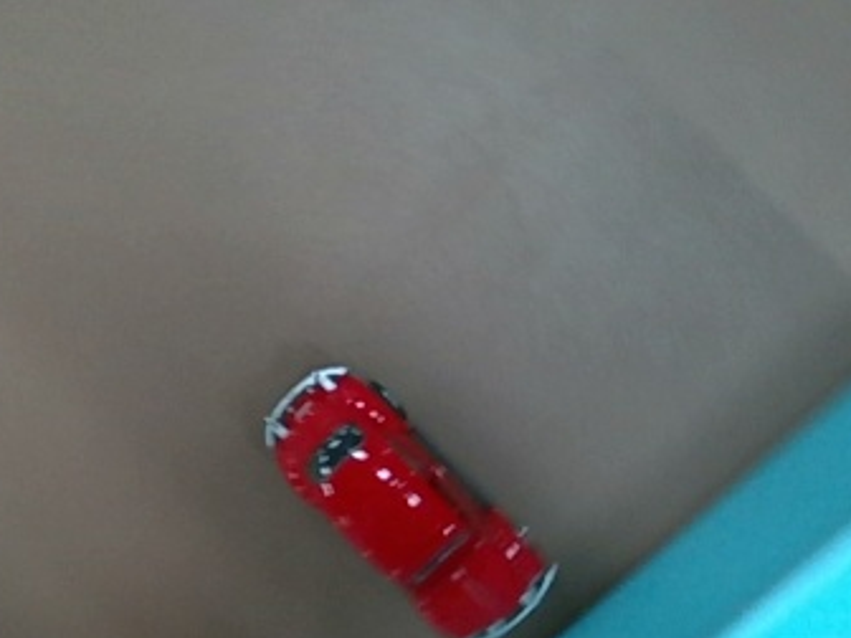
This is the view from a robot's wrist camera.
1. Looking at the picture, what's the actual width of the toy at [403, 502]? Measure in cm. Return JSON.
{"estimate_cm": 4.4}
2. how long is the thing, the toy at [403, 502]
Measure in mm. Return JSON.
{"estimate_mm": 112}
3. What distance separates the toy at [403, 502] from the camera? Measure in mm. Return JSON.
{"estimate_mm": 325}
